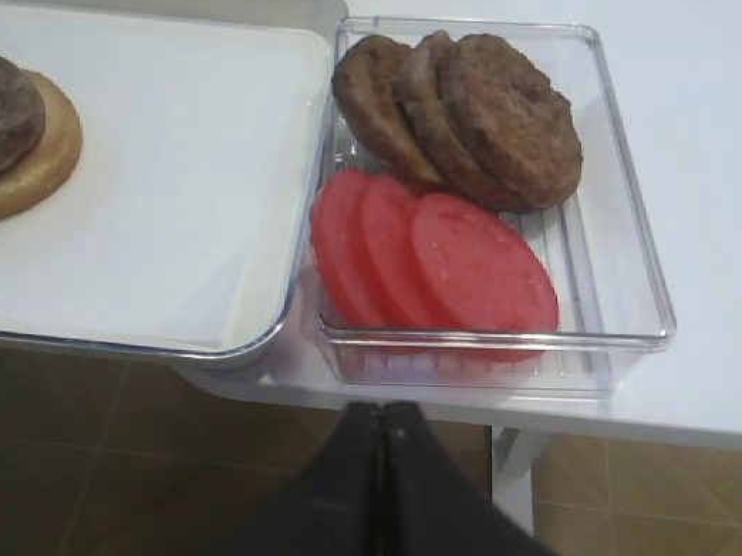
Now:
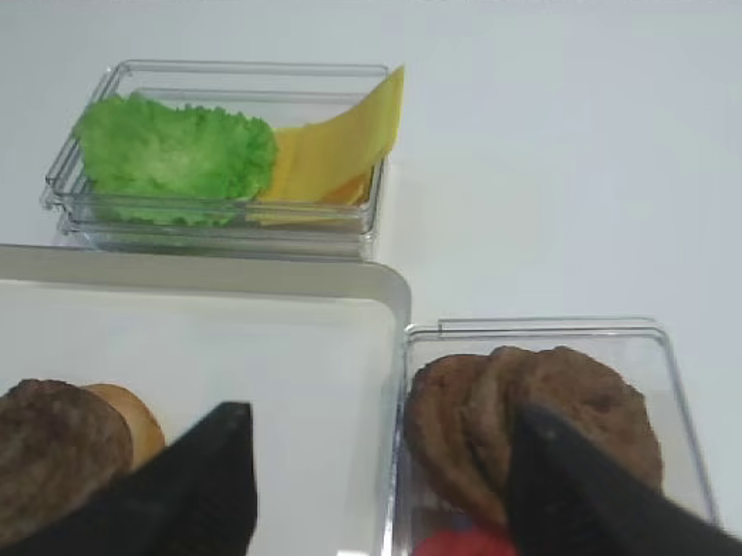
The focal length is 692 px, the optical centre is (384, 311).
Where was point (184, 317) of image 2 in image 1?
[106, 33]
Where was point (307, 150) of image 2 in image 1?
out of view
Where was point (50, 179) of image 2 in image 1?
out of view
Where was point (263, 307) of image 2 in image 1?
[192, 30]
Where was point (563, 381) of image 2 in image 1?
[494, 59]
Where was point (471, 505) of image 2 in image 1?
[396, 155]
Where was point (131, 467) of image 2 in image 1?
[42, 130]
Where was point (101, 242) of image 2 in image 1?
out of view
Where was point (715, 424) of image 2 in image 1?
[635, 144]
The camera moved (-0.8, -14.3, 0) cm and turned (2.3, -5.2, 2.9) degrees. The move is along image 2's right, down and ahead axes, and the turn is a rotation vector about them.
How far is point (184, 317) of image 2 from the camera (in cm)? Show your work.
In image 1: (106, 33)
Lens distortion: small
With the camera's turn undone = (106, 33) rotated by (-2.3, 5.2, -2.9) degrees = (168, 85)
Parallax in y = 85 - 317 = -232 px
Pixels from centre = 85 - 311 = -226 px
Depth = (focal length · move down - pixels from centre · move ahead) / parallax = (692 · (-14.3) - (-226) · 0) / (-232) = (-9895.6 - 0) / (-232) = -9895.6 / (-232) = 42.7 cm
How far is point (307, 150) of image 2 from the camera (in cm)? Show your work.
In image 1: out of view, so can't triangulate
Depth by eye ≈ 46.6 cm
